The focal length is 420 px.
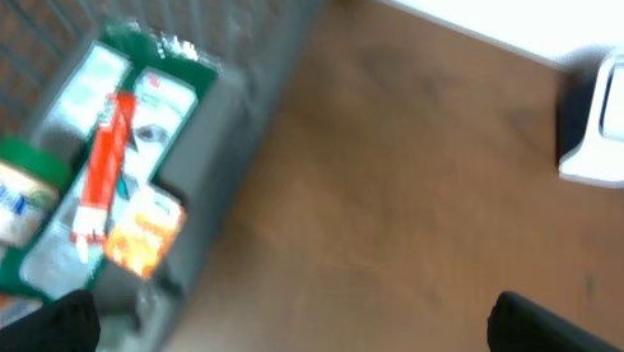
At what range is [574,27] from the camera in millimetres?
496

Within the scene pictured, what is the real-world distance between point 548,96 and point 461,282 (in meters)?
0.269

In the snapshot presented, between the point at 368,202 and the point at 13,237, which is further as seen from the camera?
the point at 368,202

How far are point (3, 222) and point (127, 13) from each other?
9.89 inches

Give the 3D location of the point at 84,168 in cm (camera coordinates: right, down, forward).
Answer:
(-23.3, -0.7, 41.0)

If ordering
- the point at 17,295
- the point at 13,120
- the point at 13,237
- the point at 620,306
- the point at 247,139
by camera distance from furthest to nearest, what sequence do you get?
the point at 620,306 → the point at 13,120 → the point at 17,295 → the point at 13,237 → the point at 247,139

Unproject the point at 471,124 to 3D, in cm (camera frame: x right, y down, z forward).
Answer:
(19.7, -6.4, 52.0)

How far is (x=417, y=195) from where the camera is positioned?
1.605ft

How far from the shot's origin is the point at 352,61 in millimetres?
526

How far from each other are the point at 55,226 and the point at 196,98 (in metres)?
0.192

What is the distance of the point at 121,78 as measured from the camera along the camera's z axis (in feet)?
1.432

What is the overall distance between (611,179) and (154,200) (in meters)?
0.517

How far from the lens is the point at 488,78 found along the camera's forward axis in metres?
0.539

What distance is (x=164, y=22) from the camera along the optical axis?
1.421ft

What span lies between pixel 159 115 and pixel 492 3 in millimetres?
411

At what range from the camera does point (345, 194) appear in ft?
1.576

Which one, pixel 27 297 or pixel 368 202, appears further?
pixel 368 202

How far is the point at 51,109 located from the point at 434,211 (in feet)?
1.436

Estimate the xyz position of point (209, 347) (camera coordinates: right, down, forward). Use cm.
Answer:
(-10.6, 17.6, 42.2)

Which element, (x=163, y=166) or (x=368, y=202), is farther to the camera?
(x=368, y=202)

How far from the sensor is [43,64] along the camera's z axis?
410 mm

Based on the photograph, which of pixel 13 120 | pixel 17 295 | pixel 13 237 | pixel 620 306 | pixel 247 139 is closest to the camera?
pixel 247 139

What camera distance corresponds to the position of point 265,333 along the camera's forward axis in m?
0.432
